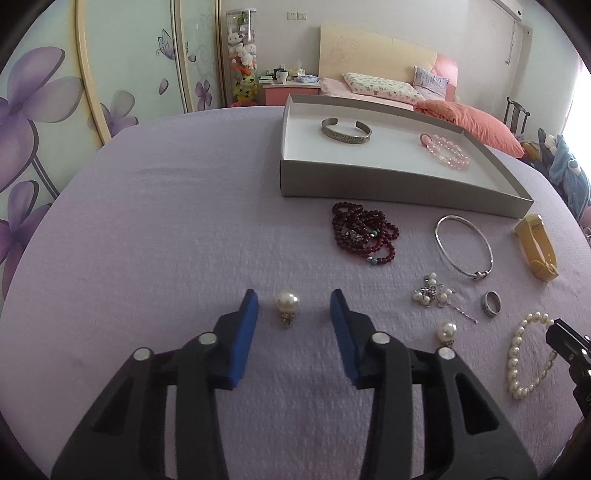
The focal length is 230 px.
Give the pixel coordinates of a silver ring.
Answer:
[491,304]

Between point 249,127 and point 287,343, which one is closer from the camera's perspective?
point 287,343

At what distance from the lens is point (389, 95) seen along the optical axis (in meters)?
1.393

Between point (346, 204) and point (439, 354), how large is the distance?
0.440ft

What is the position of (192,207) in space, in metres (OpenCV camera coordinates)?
(-0.086, -0.028, 0.177)

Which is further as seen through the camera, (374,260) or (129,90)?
(129,90)

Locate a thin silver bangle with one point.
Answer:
(464, 247)

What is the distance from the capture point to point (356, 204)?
6.96 inches

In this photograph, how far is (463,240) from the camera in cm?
16.2

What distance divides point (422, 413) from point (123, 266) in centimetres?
22.3

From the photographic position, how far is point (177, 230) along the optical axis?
16.1cm

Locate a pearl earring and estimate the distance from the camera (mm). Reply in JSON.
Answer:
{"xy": [287, 305], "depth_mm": 120}

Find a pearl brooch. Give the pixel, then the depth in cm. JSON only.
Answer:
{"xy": [432, 294], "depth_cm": 12.6}

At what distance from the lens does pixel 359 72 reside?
1.585 m

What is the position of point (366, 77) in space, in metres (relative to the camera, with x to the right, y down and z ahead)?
(0.616, -1.399, 1.498)

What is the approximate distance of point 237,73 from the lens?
1519 mm

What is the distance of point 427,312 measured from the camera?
123mm

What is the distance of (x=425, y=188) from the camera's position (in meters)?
0.169

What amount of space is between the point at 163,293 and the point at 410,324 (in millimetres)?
157

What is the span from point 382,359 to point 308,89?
6.319 feet

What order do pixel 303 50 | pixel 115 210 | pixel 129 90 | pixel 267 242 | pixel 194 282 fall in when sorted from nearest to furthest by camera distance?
pixel 194 282 < pixel 267 242 < pixel 115 210 < pixel 129 90 < pixel 303 50
